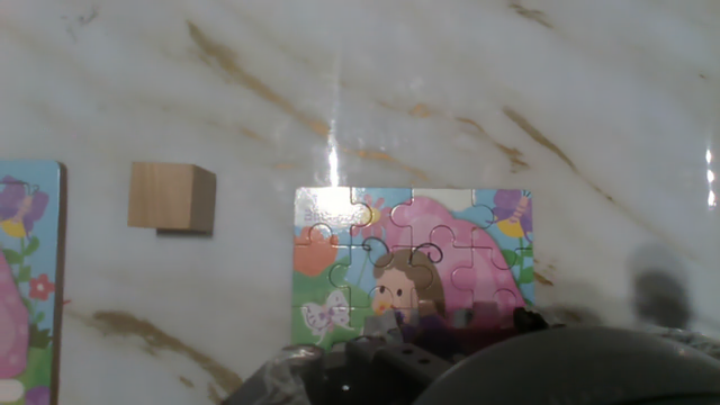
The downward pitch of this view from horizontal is 85°.
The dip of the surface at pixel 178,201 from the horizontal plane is 1°.
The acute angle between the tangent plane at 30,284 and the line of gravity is 87°.
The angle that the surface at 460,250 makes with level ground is 1°.
